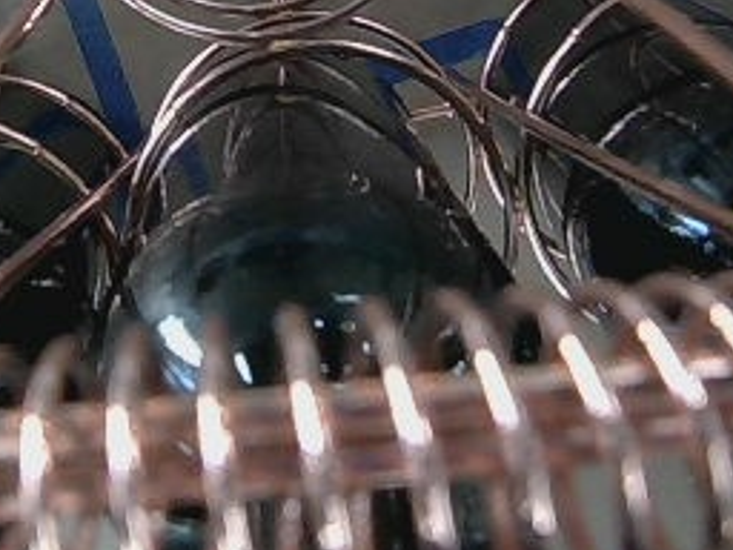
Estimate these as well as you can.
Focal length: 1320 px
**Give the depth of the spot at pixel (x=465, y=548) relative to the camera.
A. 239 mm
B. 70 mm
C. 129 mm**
C

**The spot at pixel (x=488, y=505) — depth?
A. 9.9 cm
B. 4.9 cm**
A

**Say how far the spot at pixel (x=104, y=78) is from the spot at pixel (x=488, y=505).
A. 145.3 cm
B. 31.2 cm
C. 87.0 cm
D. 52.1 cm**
B

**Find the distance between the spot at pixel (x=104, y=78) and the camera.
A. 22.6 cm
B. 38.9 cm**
B

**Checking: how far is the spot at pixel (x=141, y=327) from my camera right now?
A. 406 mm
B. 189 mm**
B

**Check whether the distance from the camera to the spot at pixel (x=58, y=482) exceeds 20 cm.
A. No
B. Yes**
A

